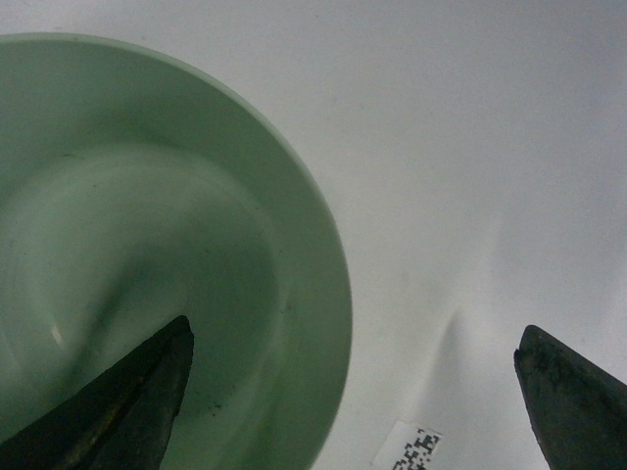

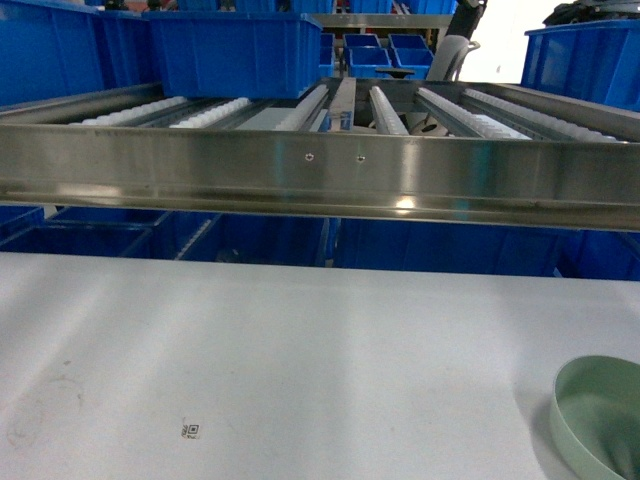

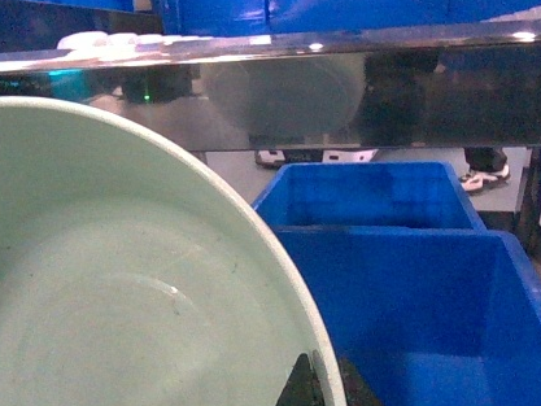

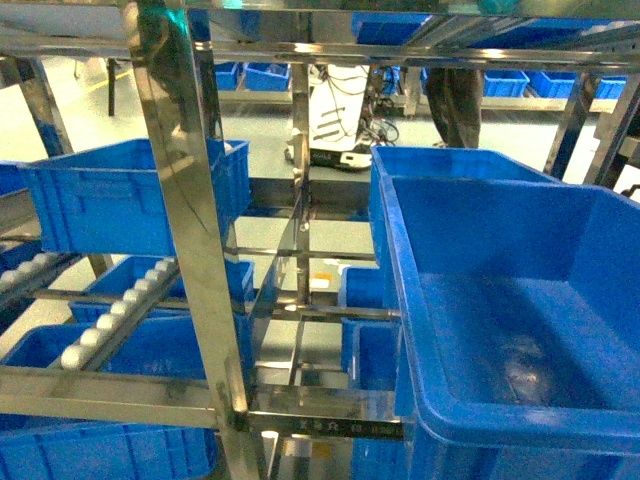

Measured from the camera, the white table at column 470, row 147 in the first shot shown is 136 mm away.
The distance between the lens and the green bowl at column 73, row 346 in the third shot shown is 124 mm.
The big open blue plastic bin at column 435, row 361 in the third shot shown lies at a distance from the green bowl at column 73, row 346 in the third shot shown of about 600 mm.
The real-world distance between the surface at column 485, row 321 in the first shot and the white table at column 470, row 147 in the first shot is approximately 61 mm.
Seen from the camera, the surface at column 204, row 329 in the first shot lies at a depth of 126 mm.
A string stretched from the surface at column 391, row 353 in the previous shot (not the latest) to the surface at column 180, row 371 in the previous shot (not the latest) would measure 596 mm.
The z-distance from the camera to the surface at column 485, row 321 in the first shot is 137 mm.
